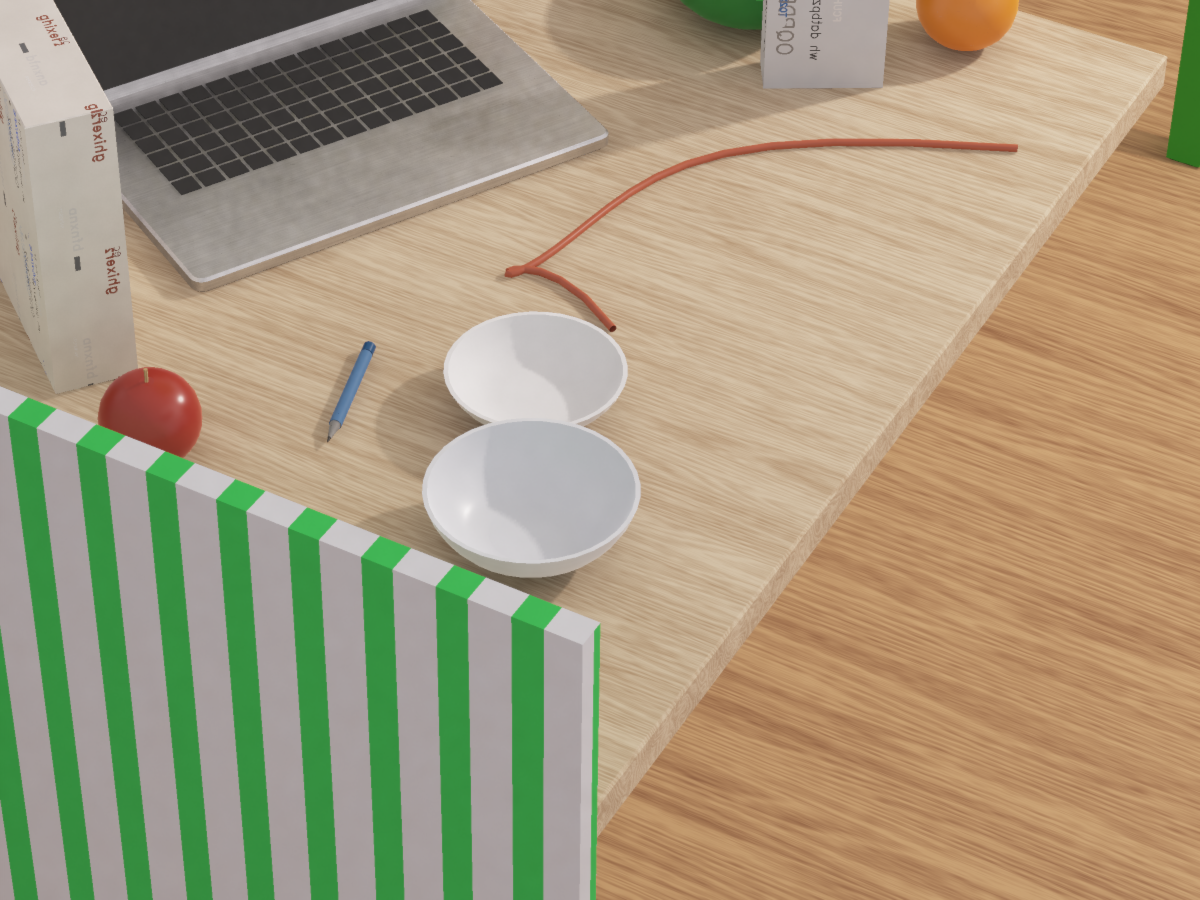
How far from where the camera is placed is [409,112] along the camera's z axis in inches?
100.19

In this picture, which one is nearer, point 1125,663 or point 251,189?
point 251,189

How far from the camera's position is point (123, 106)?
254.8 cm

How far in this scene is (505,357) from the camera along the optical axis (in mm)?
2344

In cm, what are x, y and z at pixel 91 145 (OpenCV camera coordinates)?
(-32.0, -19.1, 220.8)

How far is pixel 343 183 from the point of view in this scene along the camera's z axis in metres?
2.481

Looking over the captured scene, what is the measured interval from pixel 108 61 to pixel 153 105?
0.148ft

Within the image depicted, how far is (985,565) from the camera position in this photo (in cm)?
341.8

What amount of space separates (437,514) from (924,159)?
0.535 metres

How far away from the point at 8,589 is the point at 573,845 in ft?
1.302

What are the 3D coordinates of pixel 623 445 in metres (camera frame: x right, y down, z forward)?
(0.015, -0.003, 2.291)

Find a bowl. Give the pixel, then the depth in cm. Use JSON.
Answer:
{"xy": [531, 496], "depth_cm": 224.6}

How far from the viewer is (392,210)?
8.065 ft

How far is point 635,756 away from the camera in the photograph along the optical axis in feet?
6.831

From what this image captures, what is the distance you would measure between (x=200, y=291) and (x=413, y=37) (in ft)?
1.054

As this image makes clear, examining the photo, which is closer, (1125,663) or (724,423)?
(724,423)

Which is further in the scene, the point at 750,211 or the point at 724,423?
the point at 750,211

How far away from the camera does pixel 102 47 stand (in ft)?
8.320
